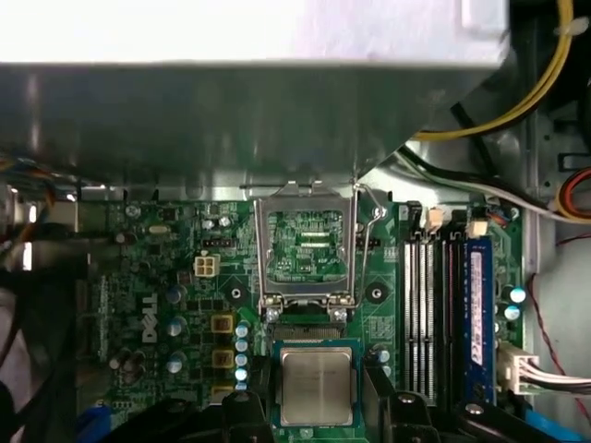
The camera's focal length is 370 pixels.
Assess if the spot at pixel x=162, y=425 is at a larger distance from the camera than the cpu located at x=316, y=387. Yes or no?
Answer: No
